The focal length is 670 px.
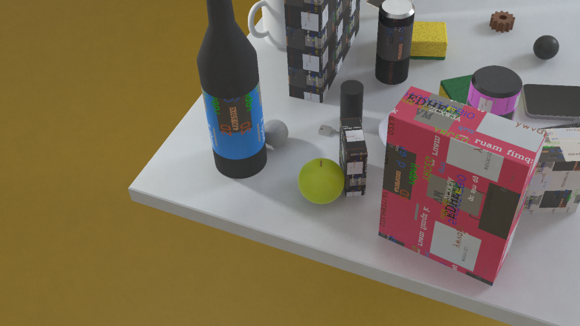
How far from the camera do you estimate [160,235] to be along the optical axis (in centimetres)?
200.8

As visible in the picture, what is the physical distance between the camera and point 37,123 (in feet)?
7.814

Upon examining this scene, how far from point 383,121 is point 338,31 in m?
0.170

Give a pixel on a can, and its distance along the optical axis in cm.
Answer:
(394, 41), 100.7 cm

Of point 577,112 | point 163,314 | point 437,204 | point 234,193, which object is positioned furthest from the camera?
point 163,314

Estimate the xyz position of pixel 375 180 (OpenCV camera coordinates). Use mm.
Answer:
(119, 24, 935)

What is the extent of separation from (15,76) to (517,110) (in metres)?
2.109

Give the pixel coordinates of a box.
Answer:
(353, 156)

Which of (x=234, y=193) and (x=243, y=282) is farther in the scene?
(x=243, y=282)

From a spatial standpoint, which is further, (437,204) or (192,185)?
(192,185)

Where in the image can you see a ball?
(275, 132)

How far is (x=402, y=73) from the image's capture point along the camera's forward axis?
3.463 ft

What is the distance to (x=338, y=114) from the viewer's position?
1032 mm

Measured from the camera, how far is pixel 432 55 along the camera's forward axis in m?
1.108

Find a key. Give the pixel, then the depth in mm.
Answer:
(327,130), 1003 mm

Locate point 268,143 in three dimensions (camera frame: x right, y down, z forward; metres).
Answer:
(-0.031, -0.029, 0.972)

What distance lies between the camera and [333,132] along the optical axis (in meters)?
1.001

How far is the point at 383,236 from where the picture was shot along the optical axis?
0.863m

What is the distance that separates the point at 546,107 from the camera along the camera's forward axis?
39.77 inches

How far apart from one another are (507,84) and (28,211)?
5.467ft

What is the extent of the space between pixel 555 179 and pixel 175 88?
1839 mm
